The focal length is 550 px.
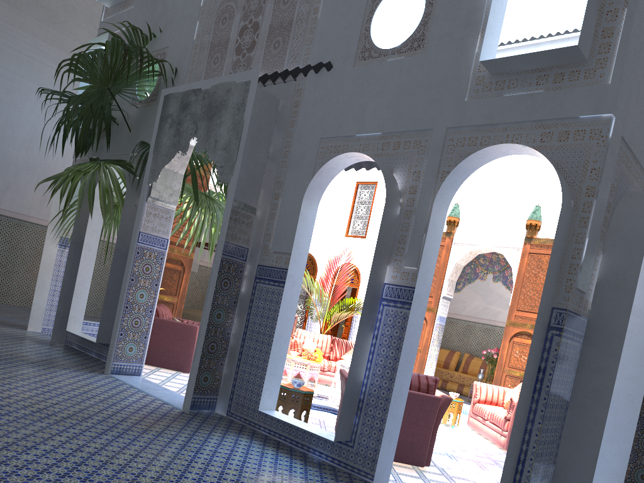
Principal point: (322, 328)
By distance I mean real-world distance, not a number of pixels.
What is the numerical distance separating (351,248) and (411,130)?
5556 millimetres

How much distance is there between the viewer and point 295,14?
13.0 ft

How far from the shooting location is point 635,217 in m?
2.64

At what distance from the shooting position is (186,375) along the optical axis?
5874 mm

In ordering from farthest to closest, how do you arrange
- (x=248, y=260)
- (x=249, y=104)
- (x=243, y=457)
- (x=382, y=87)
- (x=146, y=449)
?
(x=248, y=260)
(x=249, y=104)
(x=382, y=87)
(x=243, y=457)
(x=146, y=449)

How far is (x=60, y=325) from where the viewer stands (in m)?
5.73

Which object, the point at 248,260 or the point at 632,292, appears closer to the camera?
the point at 632,292

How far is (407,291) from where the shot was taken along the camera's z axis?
3.05 meters

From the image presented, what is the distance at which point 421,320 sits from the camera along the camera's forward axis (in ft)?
9.65

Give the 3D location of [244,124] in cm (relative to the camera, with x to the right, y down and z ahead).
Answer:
(-52, -138, 374)

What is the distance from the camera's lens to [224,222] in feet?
12.3

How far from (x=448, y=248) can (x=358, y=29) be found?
491 centimetres

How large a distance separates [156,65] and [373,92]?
10.3 ft

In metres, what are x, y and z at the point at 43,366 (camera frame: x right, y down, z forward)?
(-2.19, 0.30, 4.33)

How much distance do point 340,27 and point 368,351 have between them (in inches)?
85.9

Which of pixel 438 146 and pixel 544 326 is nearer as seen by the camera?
pixel 544 326

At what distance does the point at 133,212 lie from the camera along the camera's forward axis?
16.7 ft

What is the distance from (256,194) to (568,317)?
2.35 meters

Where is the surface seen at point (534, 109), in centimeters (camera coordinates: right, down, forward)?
(104, -107, 269)

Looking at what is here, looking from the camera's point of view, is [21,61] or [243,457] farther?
[21,61]

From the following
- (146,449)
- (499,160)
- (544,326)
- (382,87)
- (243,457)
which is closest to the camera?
(544,326)

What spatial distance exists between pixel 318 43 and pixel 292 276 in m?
1.64

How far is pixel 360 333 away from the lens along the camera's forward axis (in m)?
3.08
